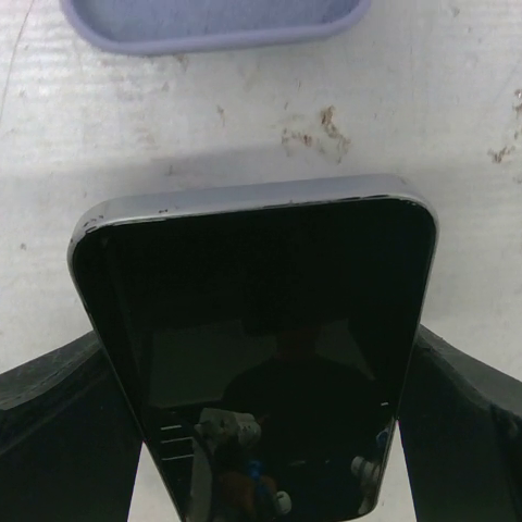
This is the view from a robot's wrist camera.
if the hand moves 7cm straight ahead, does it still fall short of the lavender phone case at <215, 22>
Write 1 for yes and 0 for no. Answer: 0
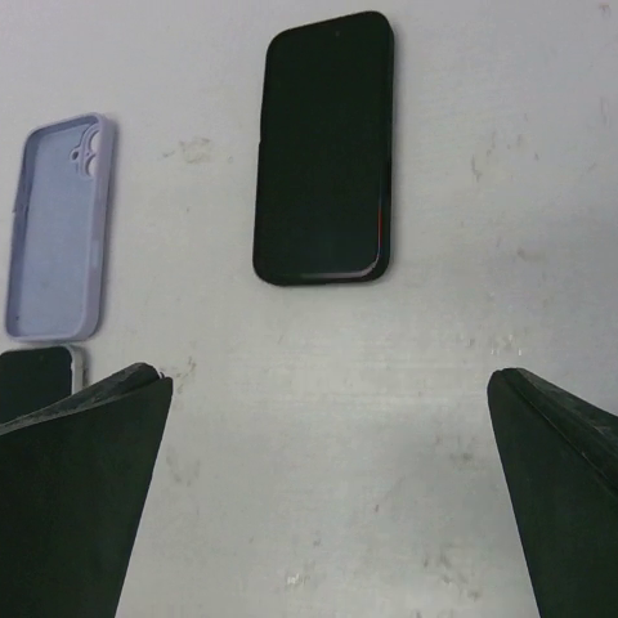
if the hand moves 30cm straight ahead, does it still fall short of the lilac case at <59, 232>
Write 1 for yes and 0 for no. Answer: 0
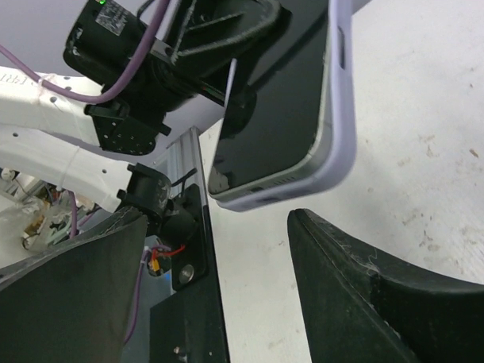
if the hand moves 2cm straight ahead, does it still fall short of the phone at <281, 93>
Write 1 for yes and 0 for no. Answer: 1
